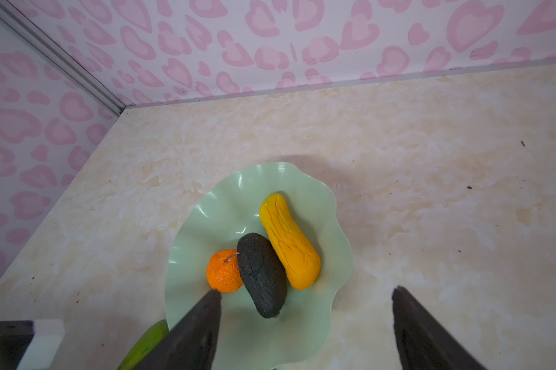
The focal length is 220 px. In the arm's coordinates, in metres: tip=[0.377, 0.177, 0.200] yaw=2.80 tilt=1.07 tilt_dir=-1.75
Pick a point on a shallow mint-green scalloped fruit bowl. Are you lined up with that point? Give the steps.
Shallow mint-green scalloped fruit bowl: at (259, 343)
Spot straight below the gripper: (348, 316)
Gap right in the image ~ -0.088 m
Gap up in the image ~ -0.022 m
Image right, in the arm's axes = (cos(yaw), sin(yaw)) = (cos(2.80), sin(2.80)) = (-0.942, 0.335)
Image up, in the arm's axes = (-sin(yaw), cos(yaw)) = (-0.335, -0.942)
Move = gap right * image right + gap up * image up = -0.088 * (-0.942, 0.335) + (-0.022) * (-0.335, -0.942) = (0.090, -0.009) m
New position = tip + move = (0.377, 0.177) + (0.090, -0.009) = (0.467, 0.168) m
Length of the move = sqrt(0.090**2 + (-0.009)**2) = 0.090 m
Lined up (within 0.02 m)? 0.090 >= 0.02, so no
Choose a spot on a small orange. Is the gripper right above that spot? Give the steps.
Small orange: at (223, 276)
Spot straight below the gripper: (348, 316)
Gap right in the image ~ -0.143 m
Gap up in the image ~ 0.040 m
Image right, in the arm's axes = (cos(yaw), sin(yaw)) = (cos(2.80), sin(2.80)) = (-0.942, 0.335)
Image up, in the arm's axes = (-sin(yaw), cos(yaw)) = (-0.335, -0.942)
Move = gap right * image right + gap up * image up = -0.143 * (-0.942, 0.335) + 0.040 * (-0.335, -0.942) = (0.121, -0.086) m
New position = tip + move = (0.377, 0.177) + (0.121, -0.086) = (0.498, 0.091) m
Length of the move = sqrt(0.121**2 + (-0.086)**2) = 0.148 m
Lined up (within 0.02 m)? 0.148 >= 0.02, so no
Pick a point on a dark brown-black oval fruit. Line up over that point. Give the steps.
Dark brown-black oval fruit: at (262, 269)
Spot straight below the gripper: (348, 316)
Gap right in the image ~ -0.086 m
Gap up in the image ~ 0.043 m
Image right, in the arm's axes = (cos(yaw), sin(yaw)) = (cos(2.80), sin(2.80)) = (-0.942, 0.335)
Image up, in the arm's axes = (-sin(yaw), cos(yaw)) = (-0.335, -0.942)
Move = gap right * image right + gap up * image up = -0.086 * (-0.942, 0.335) + 0.043 * (-0.335, -0.942) = (0.067, -0.069) m
New position = tip + move = (0.377, 0.177) + (0.067, -0.069) = (0.444, 0.108) m
Length of the move = sqrt(0.067**2 + (-0.069)**2) = 0.096 m
Lined up to begin with (within 0.02 m)? 0.096 >= 0.02, so no
